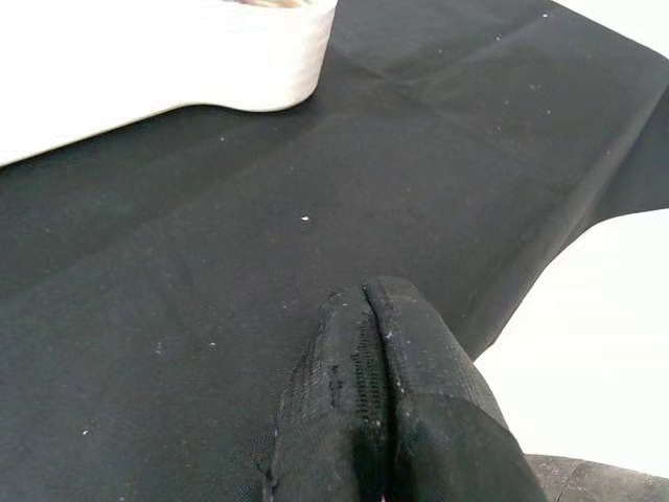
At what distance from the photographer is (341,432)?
0.06 metres

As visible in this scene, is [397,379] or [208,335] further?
[208,335]

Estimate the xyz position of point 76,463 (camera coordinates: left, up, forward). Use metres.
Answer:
(0.067, -0.054, 0.109)

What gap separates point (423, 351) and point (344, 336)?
12 millimetres

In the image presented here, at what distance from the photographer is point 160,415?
0.12m

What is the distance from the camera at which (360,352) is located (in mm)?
65

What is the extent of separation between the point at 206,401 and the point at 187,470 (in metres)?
0.02

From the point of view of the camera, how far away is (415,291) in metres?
0.08

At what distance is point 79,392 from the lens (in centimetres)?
11.9

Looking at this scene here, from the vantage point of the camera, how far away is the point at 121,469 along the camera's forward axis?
109 mm

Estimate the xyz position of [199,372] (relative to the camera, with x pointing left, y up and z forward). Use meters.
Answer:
(0.042, -0.036, 0.128)

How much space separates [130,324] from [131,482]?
0.05m

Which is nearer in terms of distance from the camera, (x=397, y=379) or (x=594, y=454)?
(x=397, y=379)

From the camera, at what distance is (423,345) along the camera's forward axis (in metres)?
0.07

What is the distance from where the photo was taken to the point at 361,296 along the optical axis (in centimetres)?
8.1

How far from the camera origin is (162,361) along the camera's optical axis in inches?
5.06

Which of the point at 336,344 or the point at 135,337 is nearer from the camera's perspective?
the point at 336,344

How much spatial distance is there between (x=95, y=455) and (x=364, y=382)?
9.0 centimetres

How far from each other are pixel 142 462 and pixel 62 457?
0.02 m

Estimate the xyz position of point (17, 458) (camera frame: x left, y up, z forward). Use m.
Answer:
(0.082, -0.052, 0.109)

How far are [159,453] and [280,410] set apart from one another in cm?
6.9
